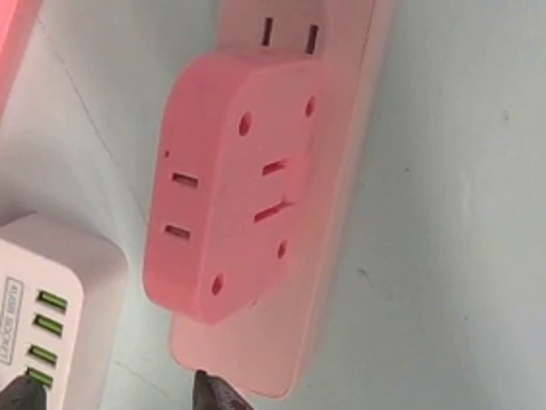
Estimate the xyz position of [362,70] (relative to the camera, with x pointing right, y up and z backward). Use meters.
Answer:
(0.022, 0.035, -0.234)

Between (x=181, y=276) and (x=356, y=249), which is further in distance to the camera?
(x=356, y=249)

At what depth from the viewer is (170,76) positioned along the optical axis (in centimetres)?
28.2

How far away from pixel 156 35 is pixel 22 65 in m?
0.055

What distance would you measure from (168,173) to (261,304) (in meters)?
0.077

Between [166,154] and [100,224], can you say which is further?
[100,224]

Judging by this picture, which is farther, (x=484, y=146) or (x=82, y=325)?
(x=82, y=325)

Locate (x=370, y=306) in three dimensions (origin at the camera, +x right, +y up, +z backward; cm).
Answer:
(3.0, -3.3, -27.5)

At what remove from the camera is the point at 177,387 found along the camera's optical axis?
12.03 inches

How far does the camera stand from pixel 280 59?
0.208 meters

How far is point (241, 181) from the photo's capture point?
0.202m

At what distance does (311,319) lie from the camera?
0.842ft

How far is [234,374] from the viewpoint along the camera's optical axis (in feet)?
0.874

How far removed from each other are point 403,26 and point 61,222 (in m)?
0.139

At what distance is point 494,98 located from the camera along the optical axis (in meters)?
0.251

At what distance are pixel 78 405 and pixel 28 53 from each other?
0.427 feet

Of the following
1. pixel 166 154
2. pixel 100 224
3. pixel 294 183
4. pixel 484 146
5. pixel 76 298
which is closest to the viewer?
pixel 166 154

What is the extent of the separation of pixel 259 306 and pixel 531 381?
84mm

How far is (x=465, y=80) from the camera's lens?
0.253 m

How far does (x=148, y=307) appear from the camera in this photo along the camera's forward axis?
0.993 ft

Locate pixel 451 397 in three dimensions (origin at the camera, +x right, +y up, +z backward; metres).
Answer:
(0.055, -0.061, -0.273)

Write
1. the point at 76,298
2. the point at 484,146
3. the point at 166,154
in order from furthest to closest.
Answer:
the point at 76,298
the point at 484,146
the point at 166,154

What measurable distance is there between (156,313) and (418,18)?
0.132 metres
